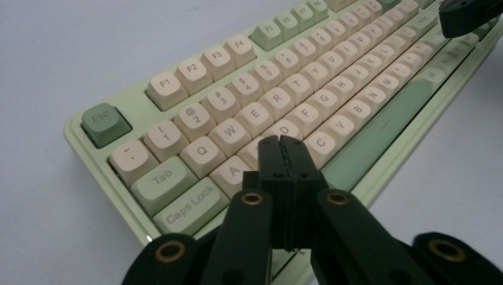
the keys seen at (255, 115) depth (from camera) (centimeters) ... 15
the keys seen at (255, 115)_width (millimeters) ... 17
